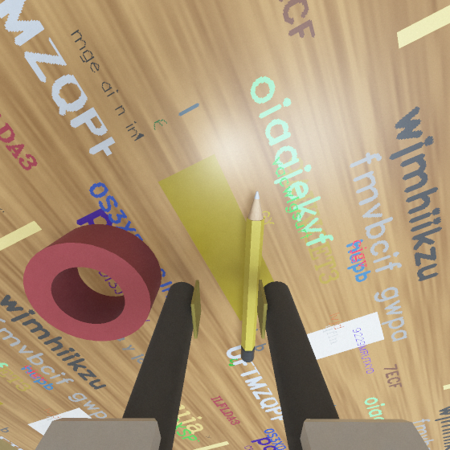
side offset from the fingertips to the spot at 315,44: right by 3.0 centimeters
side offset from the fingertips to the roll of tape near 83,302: left by 7.3 centimeters
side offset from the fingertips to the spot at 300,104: right by 2.8 centimeters
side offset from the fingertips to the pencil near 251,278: right by 1.1 centimeters
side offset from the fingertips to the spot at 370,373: right by 9.5 centimeters
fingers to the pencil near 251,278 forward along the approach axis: 1.1 centimeters
